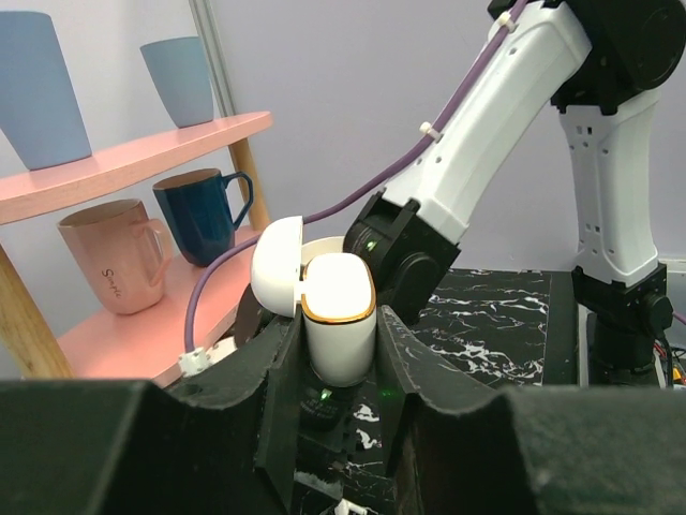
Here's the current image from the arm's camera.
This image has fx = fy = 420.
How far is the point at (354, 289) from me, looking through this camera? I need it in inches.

about 5.0in

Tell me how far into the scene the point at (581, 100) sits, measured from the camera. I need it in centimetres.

about 35.3cm

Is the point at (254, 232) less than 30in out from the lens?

yes

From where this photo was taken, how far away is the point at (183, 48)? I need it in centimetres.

about 52.7cm

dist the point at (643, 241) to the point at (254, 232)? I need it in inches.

about 19.4in

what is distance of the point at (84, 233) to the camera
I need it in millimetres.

about 421mm

